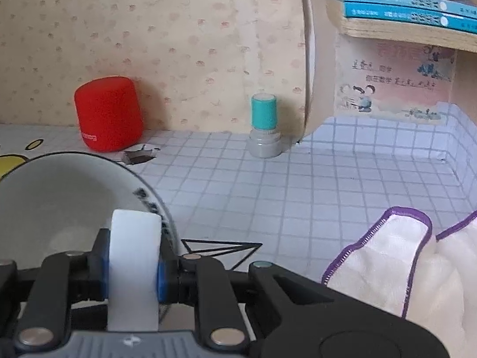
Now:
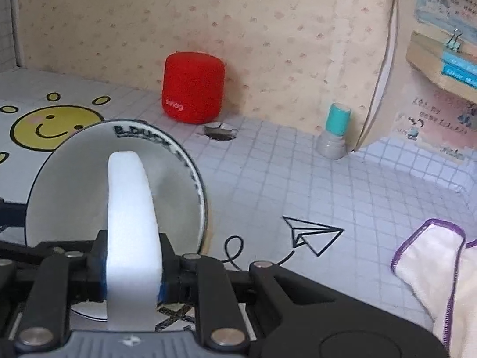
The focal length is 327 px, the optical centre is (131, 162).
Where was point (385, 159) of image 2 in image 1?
[339, 142]
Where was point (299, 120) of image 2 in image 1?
[231, 122]
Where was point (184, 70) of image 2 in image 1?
[90, 100]
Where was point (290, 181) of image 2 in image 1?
[205, 196]
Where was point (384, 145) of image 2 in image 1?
[332, 127]
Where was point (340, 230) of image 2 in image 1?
[257, 246]
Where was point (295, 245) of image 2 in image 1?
hidden
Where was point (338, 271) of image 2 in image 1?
hidden
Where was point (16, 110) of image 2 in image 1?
out of view
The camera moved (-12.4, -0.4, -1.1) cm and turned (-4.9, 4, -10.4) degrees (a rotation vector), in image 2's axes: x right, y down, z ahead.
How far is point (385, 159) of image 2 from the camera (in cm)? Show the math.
Same point in image 1: (339, 142)
Lens distortion: too large to triangulate
Estimated depth ~ 33.1 cm
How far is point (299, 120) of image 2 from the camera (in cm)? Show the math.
Same point in image 1: (231, 122)
Lens distortion: too large to triangulate
Estimated depth ~ 40.1 cm
